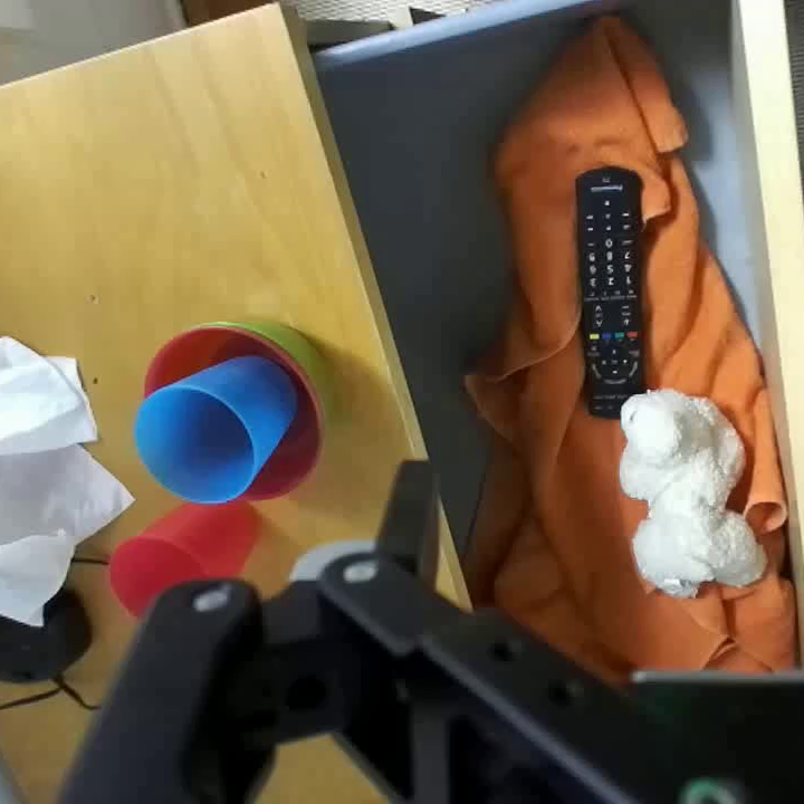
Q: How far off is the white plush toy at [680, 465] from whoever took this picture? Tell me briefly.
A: The range from the camera to the white plush toy at [680, 465] is 26.0 inches.
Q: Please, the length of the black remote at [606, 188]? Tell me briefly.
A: The real-world length of the black remote at [606, 188] comes to approximately 8.2 inches.
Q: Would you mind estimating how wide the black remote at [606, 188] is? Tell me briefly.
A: The width across the black remote at [606, 188] works out to 1.9 inches.
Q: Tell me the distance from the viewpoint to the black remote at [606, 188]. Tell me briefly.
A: The distance from the camera to the black remote at [606, 188] is 25.6 inches.
